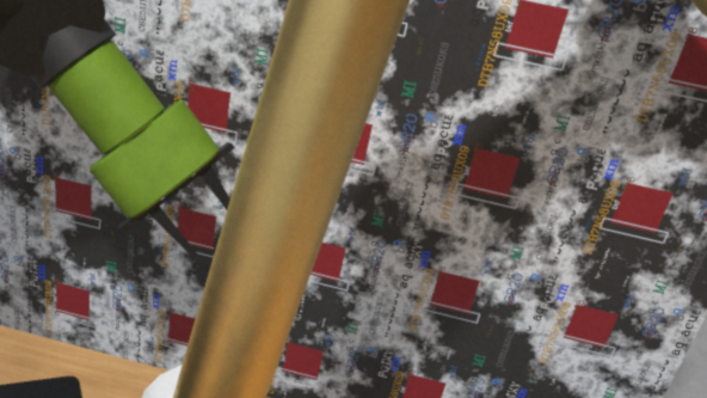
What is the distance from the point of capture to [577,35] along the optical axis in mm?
735

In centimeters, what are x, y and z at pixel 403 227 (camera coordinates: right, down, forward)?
(5.4, 3.1, 85.4)

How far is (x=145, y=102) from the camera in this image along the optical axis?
649 millimetres

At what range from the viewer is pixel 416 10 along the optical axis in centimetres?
74.6

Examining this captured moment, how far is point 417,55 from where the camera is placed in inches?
30.13

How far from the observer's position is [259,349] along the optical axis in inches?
17.97

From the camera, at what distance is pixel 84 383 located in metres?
0.712

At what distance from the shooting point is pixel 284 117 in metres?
0.396

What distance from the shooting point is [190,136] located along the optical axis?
0.664 meters

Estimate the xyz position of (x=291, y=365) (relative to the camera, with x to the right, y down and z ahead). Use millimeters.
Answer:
(-77, 208, 966)

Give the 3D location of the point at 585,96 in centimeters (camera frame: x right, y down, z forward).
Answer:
(22.2, -9.8, 76.0)

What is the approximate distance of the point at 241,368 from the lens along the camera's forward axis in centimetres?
45.9
